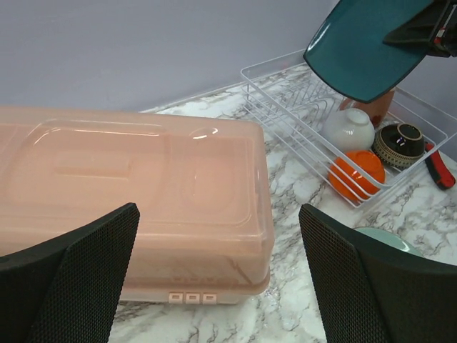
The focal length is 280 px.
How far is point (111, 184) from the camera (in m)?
0.303
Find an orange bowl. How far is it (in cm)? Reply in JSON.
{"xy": [367, 160], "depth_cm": 53.2}
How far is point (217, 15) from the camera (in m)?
0.639
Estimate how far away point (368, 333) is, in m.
0.076
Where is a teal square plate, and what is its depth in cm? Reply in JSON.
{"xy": [348, 55], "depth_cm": 47.4}
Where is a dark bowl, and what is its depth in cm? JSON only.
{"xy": [398, 144], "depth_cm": 59.2}
